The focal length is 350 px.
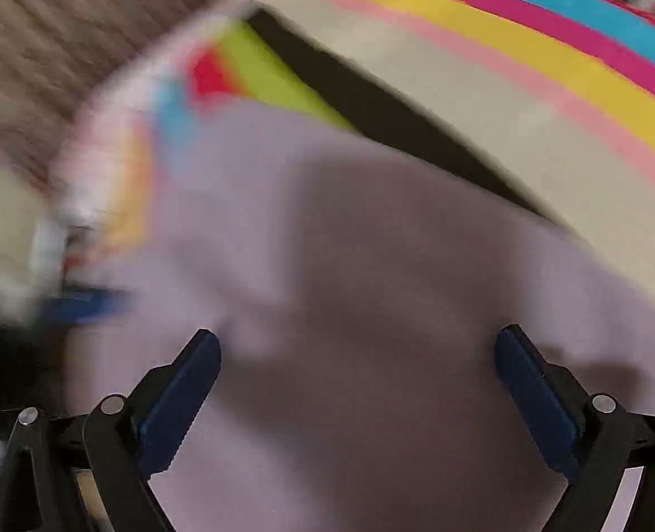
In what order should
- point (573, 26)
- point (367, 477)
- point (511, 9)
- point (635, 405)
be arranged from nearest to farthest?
point (635, 405)
point (367, 477)
point (573, 26)
point (511, 9)

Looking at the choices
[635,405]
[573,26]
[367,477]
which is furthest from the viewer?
[573,26]

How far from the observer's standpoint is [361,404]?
16.5cm

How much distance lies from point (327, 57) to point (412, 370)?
0.293 m

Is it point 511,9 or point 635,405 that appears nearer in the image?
point 635,405

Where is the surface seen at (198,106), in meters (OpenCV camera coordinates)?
(-0.160, -0.187, 0.366)

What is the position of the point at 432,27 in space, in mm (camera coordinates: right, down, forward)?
(93, -219, 253)

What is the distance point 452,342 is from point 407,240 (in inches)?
2.44

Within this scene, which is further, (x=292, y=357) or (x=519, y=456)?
(x=292, y=357)

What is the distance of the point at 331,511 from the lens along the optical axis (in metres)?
0.149

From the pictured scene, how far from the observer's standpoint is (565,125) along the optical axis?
165 millimetres

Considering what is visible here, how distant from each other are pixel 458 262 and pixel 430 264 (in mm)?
15

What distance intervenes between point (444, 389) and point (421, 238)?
0.269 ft

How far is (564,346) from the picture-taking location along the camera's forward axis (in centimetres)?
12.9

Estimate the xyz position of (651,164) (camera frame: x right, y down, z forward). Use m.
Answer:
(0.188, -0.056, 0.129)

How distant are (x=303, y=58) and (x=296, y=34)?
0.198 feet

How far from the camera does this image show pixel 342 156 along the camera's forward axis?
0.234m

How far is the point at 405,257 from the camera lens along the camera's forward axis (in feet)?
0.603

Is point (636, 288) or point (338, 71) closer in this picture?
point (636, 288)

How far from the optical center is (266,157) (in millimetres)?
268

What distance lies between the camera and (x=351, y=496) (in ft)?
0.486

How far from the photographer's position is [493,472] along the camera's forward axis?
124 mm
